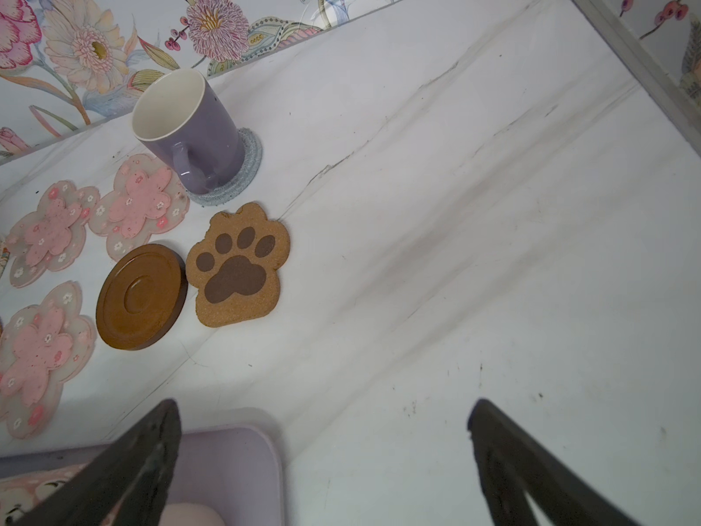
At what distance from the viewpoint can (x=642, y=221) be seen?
0.796ft

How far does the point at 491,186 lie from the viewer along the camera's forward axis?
0.900 feet

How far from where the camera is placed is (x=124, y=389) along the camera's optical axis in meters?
0.28

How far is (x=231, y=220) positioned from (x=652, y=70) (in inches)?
18.39

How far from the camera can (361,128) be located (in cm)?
32.5

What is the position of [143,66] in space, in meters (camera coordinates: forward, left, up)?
(0.421, 0.328, 0.292)

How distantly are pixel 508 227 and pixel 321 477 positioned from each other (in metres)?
0.24

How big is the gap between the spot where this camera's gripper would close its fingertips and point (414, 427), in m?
0.15

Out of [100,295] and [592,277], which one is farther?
[100,295]

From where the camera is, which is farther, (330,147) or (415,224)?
(330,147)

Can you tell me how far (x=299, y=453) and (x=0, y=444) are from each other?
331 millimetres

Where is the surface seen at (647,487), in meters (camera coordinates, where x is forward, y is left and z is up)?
(0.196, -0.170, -0.121)

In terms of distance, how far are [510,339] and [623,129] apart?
0.20 meters

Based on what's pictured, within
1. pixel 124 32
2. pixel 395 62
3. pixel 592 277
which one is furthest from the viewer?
pixel 124 32

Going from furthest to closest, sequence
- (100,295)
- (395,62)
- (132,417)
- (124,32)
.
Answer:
(124,32)
(395,62)
(100,295)
(132,417)

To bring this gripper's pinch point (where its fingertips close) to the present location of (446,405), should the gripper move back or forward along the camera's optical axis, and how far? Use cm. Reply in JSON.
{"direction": "forward", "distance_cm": 13.0}

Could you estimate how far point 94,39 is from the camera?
0.38 m

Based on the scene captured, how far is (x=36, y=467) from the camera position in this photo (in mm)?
262

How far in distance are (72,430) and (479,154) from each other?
46.8 cm

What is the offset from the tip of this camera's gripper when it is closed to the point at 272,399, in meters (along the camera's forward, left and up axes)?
(0.153, 0.056, -0.061)

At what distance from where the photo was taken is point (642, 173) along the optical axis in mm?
254

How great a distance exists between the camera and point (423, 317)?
0.815 ft

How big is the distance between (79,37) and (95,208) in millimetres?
239

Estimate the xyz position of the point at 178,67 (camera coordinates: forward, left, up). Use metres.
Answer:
(0.432, 0.277, 0.294)

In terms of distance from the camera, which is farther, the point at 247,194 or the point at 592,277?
the point at 247,194

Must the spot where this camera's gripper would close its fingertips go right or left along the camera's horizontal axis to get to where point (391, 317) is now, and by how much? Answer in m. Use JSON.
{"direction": "right", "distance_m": 0.044}

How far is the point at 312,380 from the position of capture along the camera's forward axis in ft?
0.81
